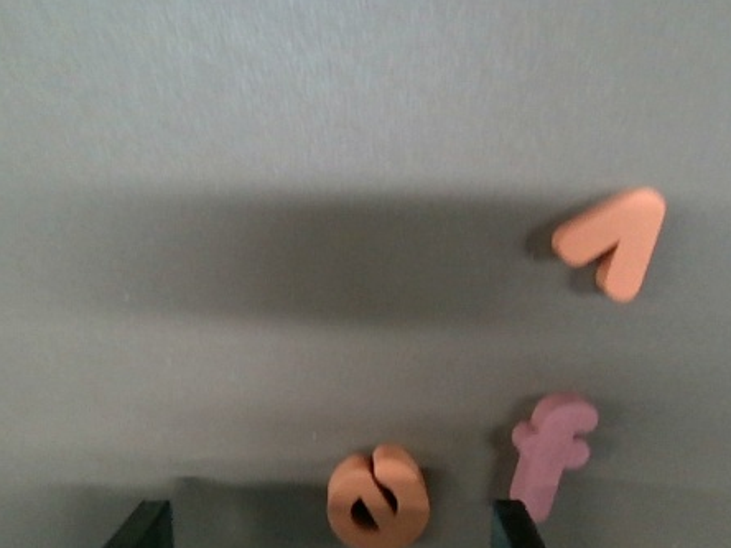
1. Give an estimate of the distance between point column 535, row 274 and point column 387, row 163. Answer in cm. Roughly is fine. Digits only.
4
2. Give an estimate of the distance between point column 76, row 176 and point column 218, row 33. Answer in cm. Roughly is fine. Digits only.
5
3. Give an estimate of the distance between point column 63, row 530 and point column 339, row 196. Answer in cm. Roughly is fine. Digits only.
11
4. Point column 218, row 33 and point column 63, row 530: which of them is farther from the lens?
point column 63, row 530
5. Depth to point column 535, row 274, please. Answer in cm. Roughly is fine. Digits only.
15
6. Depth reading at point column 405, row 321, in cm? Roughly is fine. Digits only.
16
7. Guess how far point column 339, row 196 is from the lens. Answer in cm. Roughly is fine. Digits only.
15
